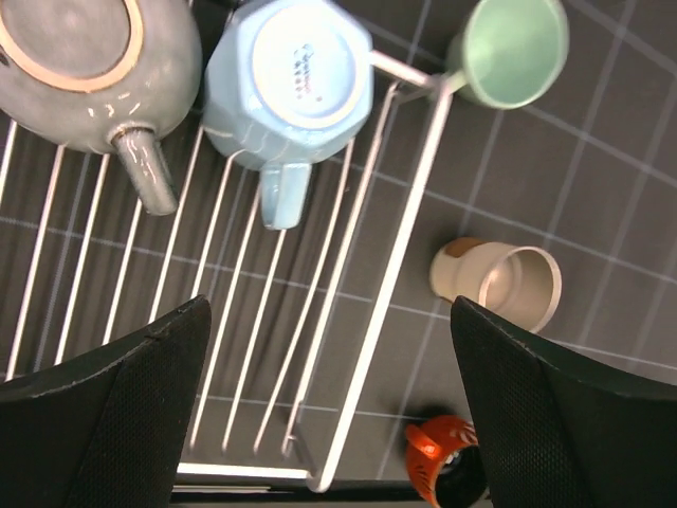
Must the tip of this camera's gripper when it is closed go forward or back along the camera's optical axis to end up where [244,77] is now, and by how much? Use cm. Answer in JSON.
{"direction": "forward", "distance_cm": 1.9}

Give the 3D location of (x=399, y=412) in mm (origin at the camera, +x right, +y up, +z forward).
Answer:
(59, -155, 412)

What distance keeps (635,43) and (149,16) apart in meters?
0.481

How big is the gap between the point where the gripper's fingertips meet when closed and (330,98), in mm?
89

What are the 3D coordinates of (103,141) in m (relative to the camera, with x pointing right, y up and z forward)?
(-0.105, 0.051, 0.183)

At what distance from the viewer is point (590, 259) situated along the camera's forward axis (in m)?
0.464

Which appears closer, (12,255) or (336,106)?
(336,106)

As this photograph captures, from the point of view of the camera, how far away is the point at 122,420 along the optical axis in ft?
0.277

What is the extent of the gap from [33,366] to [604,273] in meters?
0.560

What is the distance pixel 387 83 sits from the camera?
34.1 centimetres

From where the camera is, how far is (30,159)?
0.269m

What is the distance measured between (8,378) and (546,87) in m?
0.453

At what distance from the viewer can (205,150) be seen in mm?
305

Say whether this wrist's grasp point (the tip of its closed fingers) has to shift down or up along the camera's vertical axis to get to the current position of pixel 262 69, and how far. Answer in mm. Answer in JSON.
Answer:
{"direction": "up", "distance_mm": 94}

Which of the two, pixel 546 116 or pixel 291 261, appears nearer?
pixel 291 261

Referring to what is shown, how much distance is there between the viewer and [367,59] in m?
0.180

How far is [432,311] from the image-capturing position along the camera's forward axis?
0.403 meters

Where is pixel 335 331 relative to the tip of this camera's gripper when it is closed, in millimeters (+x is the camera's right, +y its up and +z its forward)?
(0, -49, 222)

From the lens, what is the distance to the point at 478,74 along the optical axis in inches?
14.02

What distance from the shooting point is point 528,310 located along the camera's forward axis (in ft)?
1.168

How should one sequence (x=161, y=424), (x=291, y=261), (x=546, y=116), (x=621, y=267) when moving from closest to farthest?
1. (x=161, y=424)
2. (x=291, y=261)
3. (x=546, y=116)
4. (x=621, y=267)

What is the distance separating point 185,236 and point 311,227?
0.099m

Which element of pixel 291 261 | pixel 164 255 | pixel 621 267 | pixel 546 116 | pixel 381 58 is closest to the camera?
pixel 381 58

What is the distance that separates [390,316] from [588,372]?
1.014 ft

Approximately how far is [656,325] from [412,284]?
1.214 feet

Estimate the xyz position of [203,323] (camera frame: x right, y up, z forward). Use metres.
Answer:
(-0.045, -0.022, 0.137)

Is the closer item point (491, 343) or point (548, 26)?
point (491, 343)
